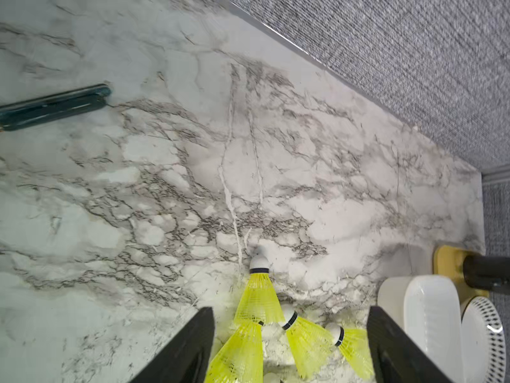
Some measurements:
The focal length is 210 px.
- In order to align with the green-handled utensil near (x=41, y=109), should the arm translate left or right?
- left
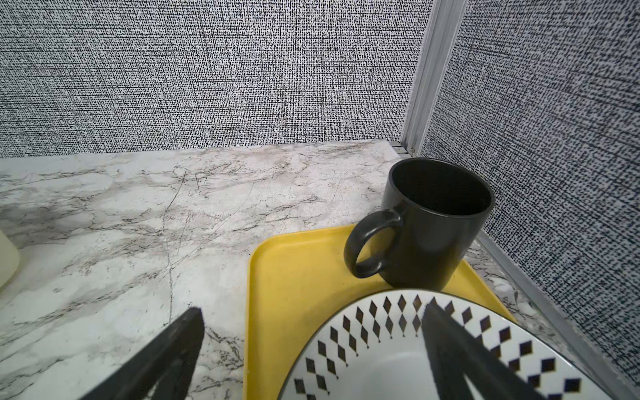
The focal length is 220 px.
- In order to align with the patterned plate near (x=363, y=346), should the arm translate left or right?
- right
